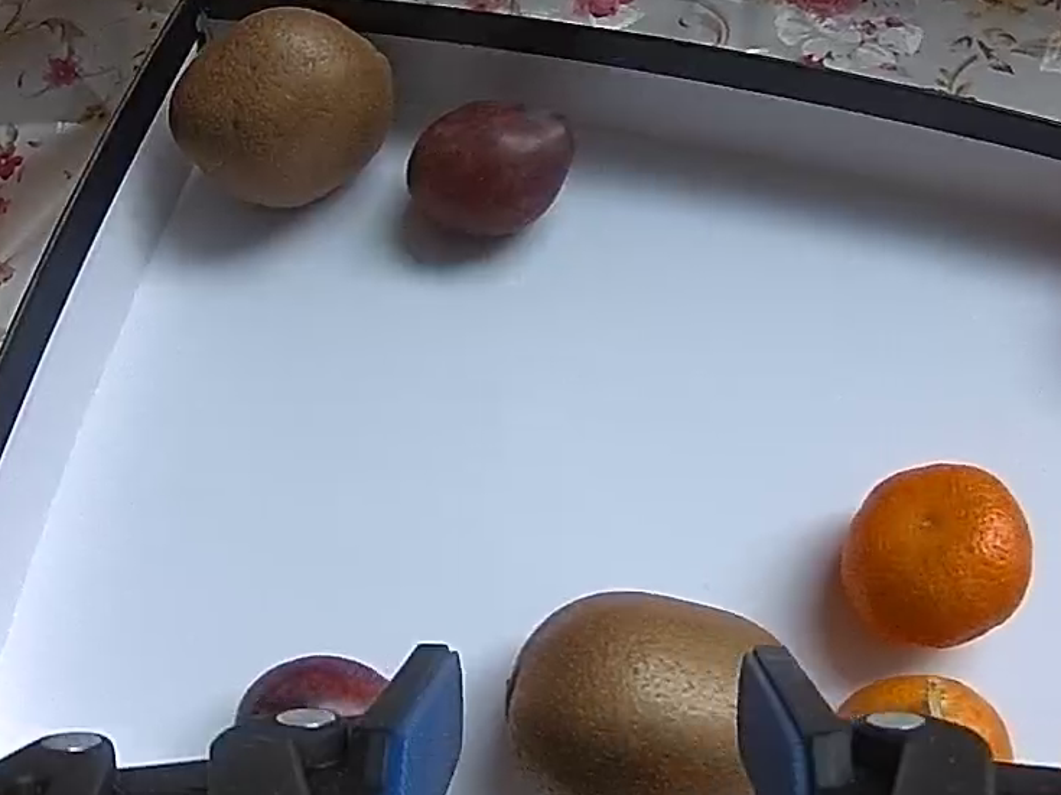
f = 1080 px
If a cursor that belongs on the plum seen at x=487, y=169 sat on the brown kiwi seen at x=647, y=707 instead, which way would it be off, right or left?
right
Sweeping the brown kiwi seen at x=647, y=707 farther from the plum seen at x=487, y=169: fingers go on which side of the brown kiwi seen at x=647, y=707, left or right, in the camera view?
left
